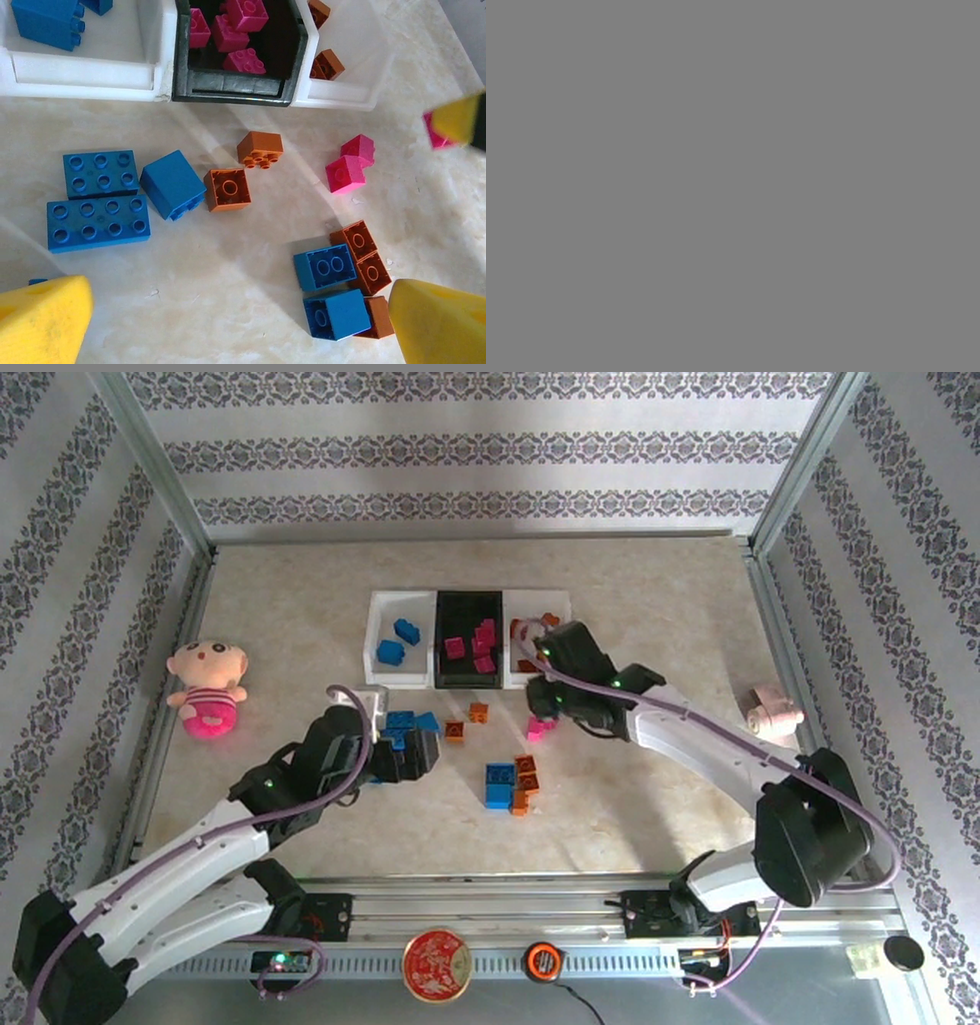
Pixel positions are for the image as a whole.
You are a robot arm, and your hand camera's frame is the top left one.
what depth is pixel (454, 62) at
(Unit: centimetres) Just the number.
55.8
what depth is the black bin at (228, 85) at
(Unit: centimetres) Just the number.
26.5
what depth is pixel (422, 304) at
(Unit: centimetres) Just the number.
7.9
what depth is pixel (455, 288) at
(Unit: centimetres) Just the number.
34.5
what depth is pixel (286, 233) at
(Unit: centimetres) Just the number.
28.0
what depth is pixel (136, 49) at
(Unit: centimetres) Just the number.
28.2
